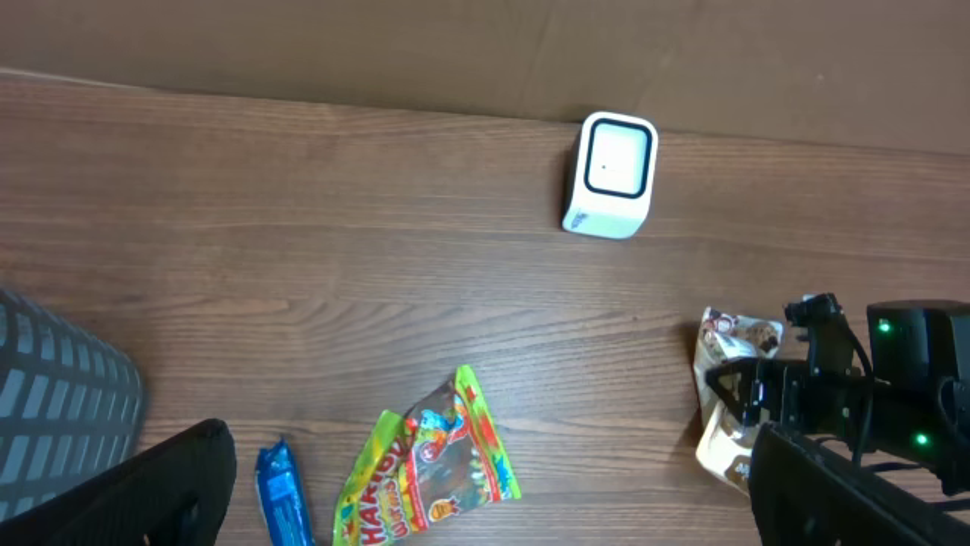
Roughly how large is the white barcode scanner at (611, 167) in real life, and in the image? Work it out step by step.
Real span ≈ 13.8 cm
Edges: (602, 235), (620, 114)
Span in the image = √((620 - 602)² + (235 - 114)²) = 122 px
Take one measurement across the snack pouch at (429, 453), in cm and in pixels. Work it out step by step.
Real span ≈ 15.0 cm
Edges: (346, 483), (494, 430)
Span in the image = √((494 - 346)² + (483 - 430)²) = 157 px
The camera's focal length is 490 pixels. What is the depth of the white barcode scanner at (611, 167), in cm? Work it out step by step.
Distance = focal length · real span / span in the image = 490 · 13.8 / 122 = 55.4 cm
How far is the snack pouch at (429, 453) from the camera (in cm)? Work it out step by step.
Distance = focal length · real span / span in the image = 490 · 15.0 / 157 = 46.8 cm
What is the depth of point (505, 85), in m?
0.595
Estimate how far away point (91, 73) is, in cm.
57.1
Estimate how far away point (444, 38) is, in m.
0.530
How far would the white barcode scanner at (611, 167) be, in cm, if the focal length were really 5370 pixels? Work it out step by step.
Distance = focal length · real span / span in the image = 5370 · 13.8 / 122 = 607.4 cm
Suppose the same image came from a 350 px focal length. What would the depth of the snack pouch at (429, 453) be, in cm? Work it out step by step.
Distance = focal length · real span / span in the image = 350 · 15.0 / 157 = 33.4 cm
